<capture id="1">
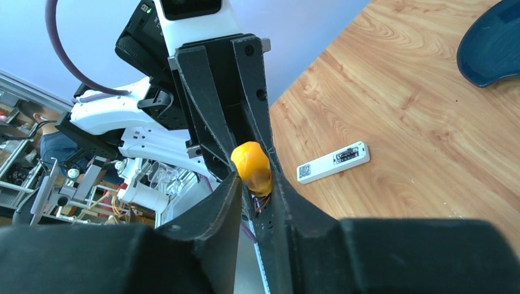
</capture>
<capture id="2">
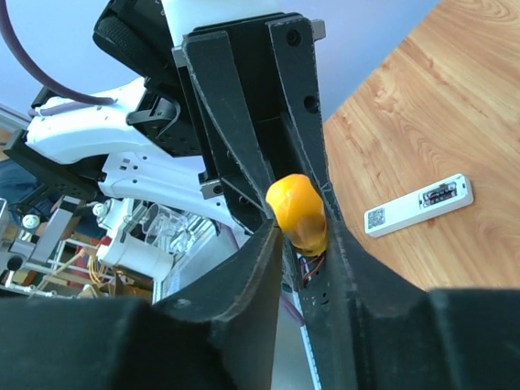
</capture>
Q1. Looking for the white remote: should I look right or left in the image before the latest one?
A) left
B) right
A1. B)

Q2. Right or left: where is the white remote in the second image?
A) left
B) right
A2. B)

